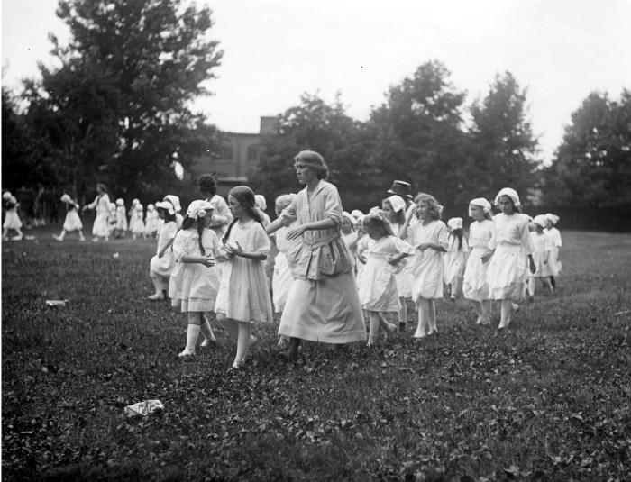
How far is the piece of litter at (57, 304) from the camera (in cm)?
1292.2
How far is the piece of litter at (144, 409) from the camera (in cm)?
646.1
